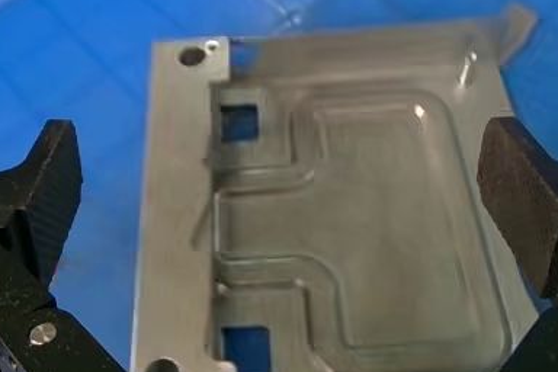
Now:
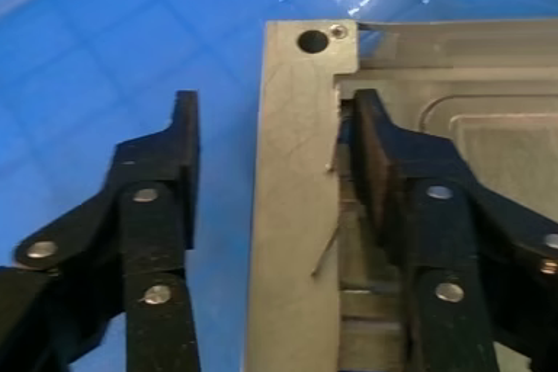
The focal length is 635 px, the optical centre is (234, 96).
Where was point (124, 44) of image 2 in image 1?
[35, 71]
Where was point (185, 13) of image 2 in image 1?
[90, 41]
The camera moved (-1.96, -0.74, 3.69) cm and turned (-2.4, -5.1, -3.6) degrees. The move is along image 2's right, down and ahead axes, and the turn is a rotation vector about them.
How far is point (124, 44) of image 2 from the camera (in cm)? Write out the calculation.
Same point in image 1: (35, 71)
Lens distortion: small
With the camera's turn undone = (35, 71) rotated by (2.4, 5.1, 3.6) degrees = (98, 35)
Disparity in x = 98 − 124 = -26 px
Pixels from centre = 98 − 234 = -136 px
Depth = (focal length × move right − pixels from centre × move ahead) / disparity = (635 × (-1.96) − (-136) × 3.69) / (-26) = (-1244.6 − (-501.84)) / (-26) = -742.76 / (-26) = 28.6 cm
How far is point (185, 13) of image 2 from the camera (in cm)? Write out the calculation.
Same point in image 1: (90, 41)
Lens distortion: small
With the camera's turn undone = (90, 41) rotated by (2.4, 5.1, 3.6) degrees = (152, 8)
Disparity in x = 152 − 185 = -33 px
Pixels from centre = 152 − 234 = -82 px
Depth = (focal length × move right − pixels from centre × move ahead) / disparity = (635 × (-1.96) − (-82) × 3.69) / (-33) = (-1244.6 − (-302.58)) / (-33) = -942.02 / (-33) = 28.5 cm
